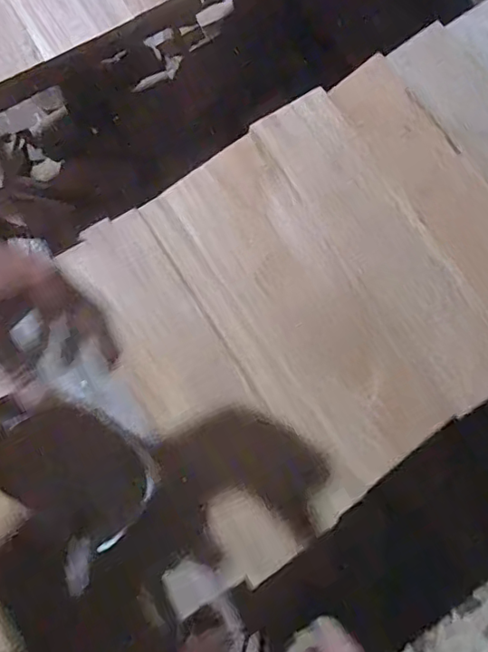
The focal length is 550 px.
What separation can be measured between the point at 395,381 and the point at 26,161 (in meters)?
1.009

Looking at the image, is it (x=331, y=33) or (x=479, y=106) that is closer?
(x=479, y=106)

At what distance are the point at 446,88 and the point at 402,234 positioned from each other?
207 millimetres

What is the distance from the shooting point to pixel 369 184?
2.146ft

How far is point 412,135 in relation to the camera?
0.679m

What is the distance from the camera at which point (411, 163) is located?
2.214 feet

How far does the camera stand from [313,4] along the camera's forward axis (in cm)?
109.7

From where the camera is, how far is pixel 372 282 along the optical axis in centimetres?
65.1

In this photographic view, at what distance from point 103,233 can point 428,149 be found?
0.420 meters

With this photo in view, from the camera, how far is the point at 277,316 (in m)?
0.649

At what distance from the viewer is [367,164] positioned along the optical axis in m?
0.656

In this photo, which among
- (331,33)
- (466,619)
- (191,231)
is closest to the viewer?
(191,231)

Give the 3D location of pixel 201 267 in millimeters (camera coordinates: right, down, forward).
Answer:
(-49, -74, 641)

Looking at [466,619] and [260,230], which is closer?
[260,230]

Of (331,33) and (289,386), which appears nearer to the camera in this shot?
(289,386)

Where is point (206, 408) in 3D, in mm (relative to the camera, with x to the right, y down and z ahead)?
(-41, 86, 642)

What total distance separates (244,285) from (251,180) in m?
0.126

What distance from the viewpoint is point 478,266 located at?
671mm

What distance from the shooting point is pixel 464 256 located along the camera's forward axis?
0.671 metres

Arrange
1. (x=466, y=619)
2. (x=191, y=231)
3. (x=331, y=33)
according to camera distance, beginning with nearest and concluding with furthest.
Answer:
(x=191, y=231) → (x=466, y=619) → (x=331, y=33)

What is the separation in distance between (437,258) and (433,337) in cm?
9.5

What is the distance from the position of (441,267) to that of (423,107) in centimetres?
21.0

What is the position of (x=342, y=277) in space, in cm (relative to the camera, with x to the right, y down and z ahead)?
(11.7, -6.2, 65.0)
